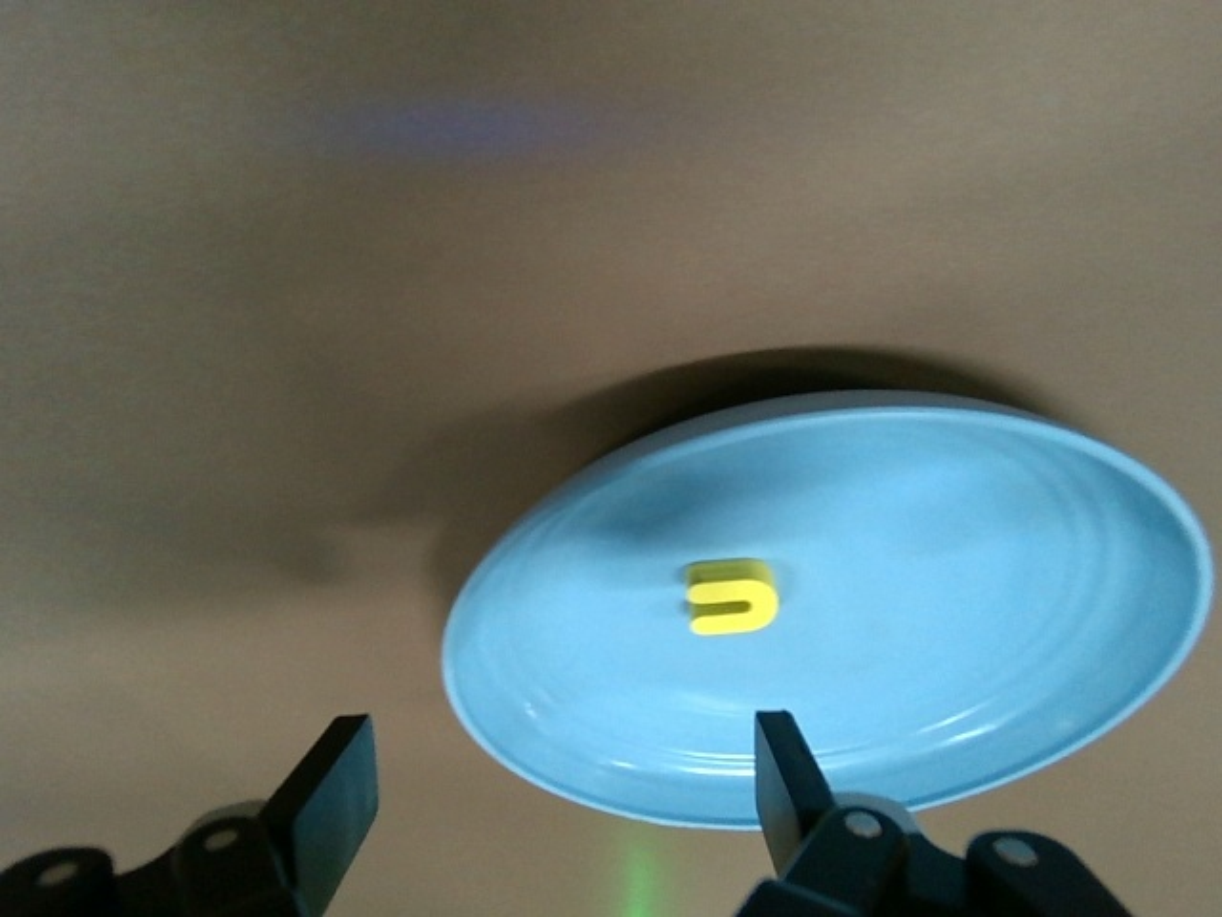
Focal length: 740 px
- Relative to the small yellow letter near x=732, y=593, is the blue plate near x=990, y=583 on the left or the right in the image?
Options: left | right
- right
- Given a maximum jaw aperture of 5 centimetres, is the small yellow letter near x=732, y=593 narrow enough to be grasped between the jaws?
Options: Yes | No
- Yes
